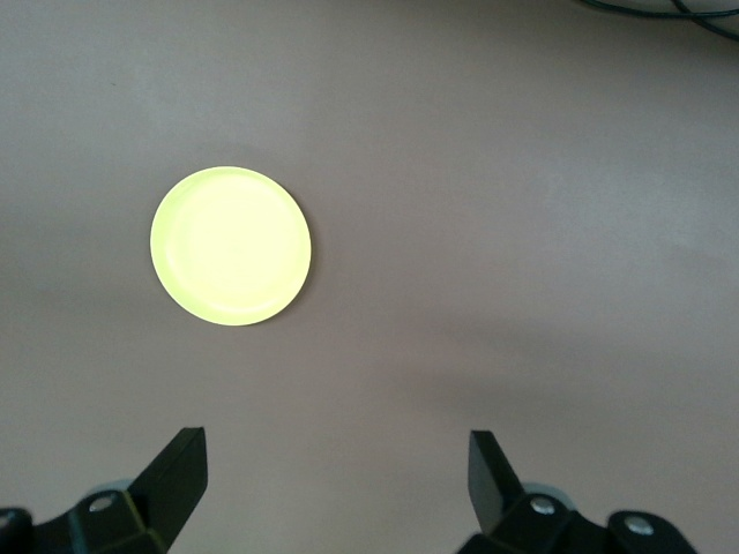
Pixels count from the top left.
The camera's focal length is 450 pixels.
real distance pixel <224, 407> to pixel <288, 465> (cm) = 11
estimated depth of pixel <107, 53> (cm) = 49
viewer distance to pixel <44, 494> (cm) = 57
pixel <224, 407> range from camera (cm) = 56
